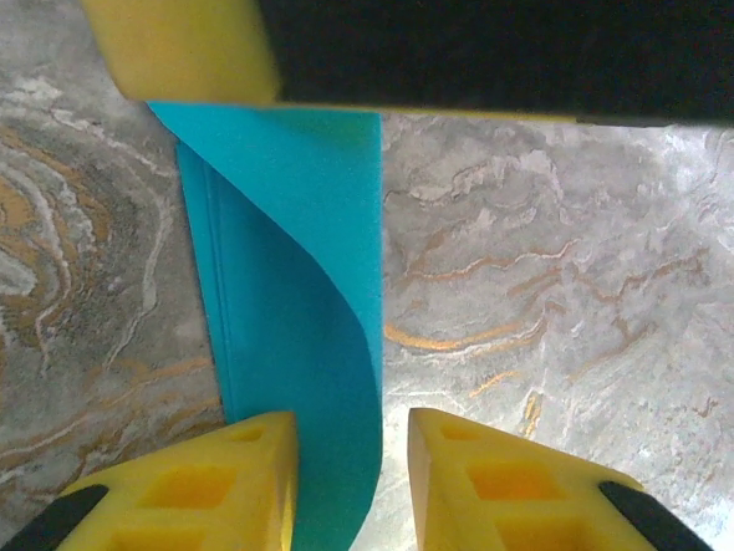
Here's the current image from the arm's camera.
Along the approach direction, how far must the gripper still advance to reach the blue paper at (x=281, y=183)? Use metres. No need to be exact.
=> around 0.02 metres
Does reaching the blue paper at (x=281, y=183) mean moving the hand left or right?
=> left
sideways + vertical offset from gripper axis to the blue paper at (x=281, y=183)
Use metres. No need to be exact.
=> left 0.01 metres / up 0.04 metres
